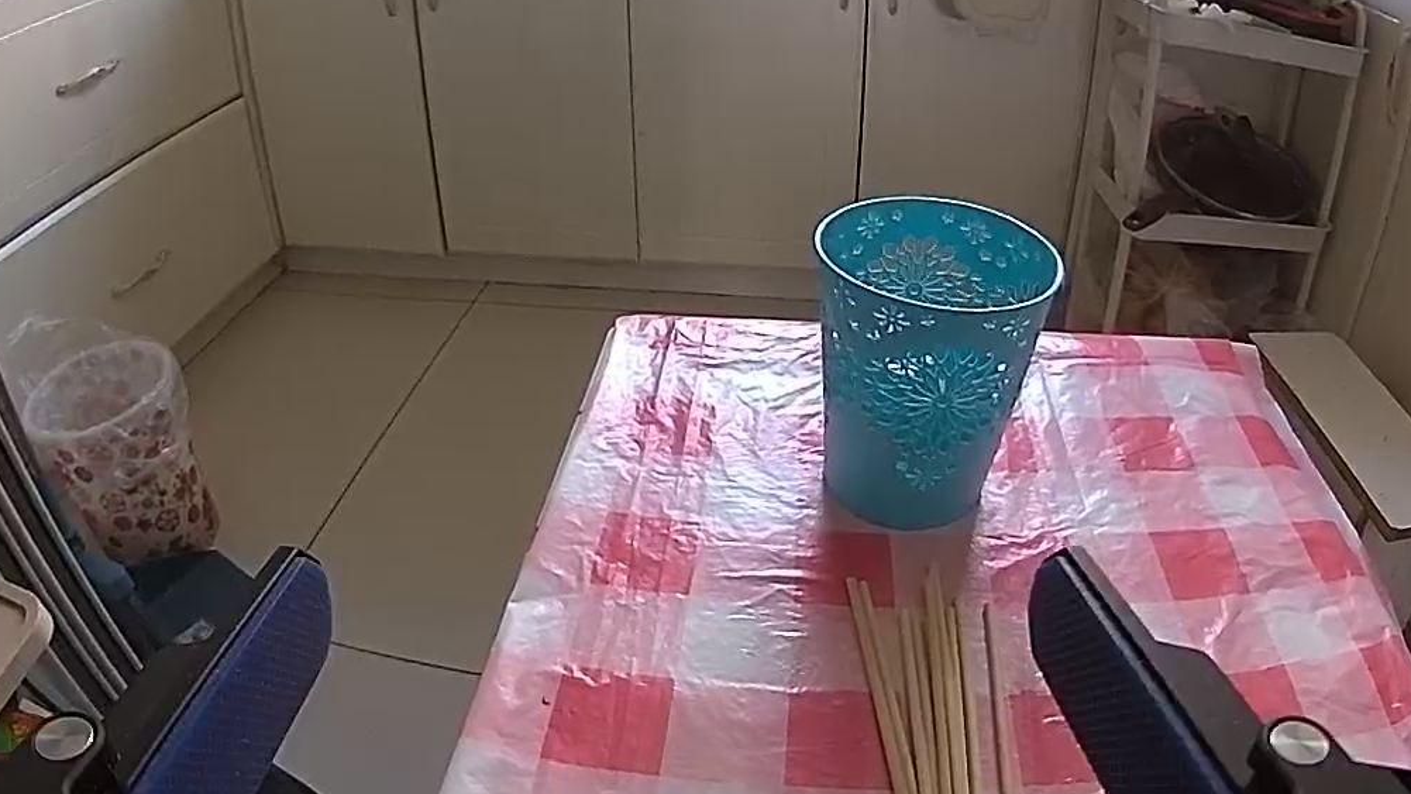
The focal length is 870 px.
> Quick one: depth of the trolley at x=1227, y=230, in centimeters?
Roughly 104.3 centimeters.
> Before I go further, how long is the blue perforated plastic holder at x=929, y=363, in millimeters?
Roughly 192 millimeters.
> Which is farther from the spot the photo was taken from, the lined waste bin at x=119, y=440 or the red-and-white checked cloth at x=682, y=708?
The lined waste bin.
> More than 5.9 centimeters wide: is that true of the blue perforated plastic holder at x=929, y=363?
Yes.
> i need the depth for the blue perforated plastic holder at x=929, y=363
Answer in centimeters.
Roughly 41.3 centimeters.
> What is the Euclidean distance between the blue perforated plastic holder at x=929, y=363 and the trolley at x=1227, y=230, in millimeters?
Roughly 920 millimeters.
